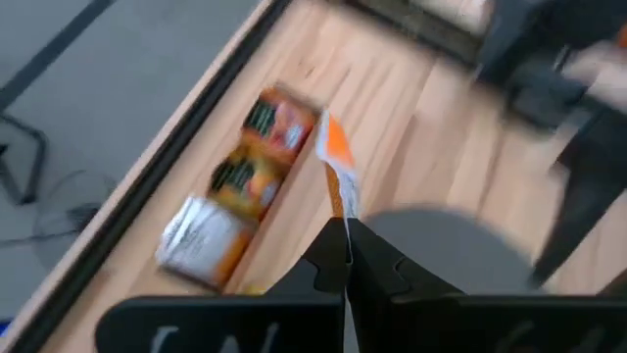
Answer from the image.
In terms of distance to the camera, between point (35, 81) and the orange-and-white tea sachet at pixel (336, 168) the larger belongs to point (35, 81).
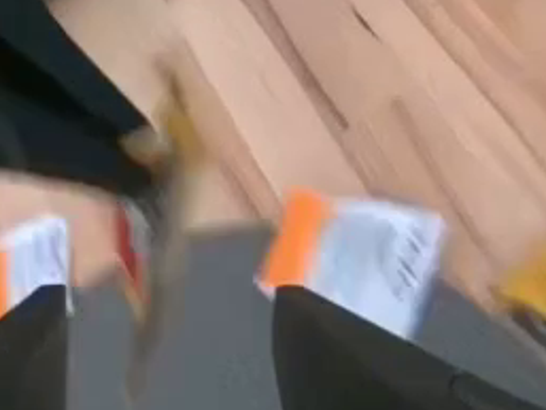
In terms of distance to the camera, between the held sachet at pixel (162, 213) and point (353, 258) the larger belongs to point (353, 258).
